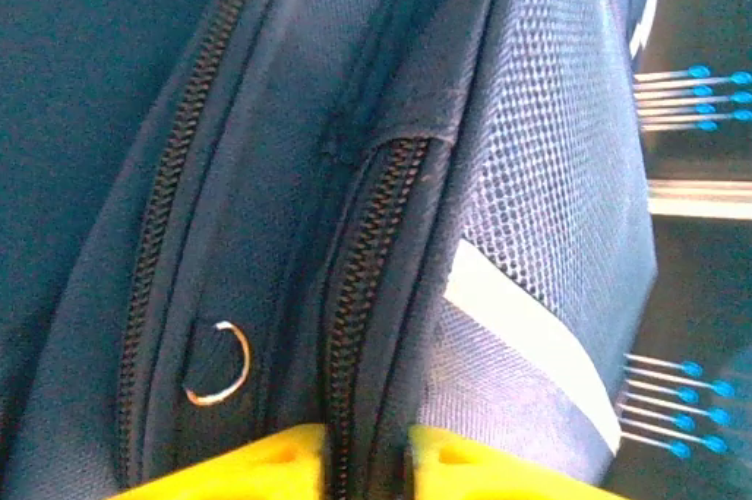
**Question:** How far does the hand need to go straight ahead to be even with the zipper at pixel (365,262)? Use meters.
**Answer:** 0.005

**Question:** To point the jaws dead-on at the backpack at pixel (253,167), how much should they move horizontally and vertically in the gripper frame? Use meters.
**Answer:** left: 0.018, up: 0.043

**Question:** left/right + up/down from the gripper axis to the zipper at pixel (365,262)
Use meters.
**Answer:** left: 0.001, up: 0.033

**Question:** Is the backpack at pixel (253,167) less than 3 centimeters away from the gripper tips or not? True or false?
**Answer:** false

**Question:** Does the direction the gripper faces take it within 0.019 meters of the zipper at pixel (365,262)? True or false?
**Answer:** false

